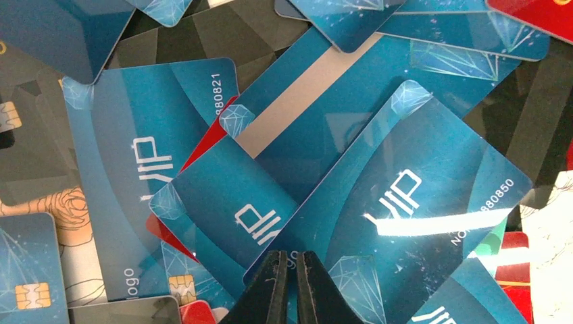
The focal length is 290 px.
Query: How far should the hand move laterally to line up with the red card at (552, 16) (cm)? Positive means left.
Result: -8.0
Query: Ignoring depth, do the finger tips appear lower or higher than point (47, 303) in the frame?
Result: higher
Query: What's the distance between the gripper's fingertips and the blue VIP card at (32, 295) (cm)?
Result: 8.8
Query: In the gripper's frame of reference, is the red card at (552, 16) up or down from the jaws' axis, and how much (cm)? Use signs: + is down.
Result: -7.4
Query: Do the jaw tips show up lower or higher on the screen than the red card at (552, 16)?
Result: lower
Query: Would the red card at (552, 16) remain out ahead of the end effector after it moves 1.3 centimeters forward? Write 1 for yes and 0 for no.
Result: 1
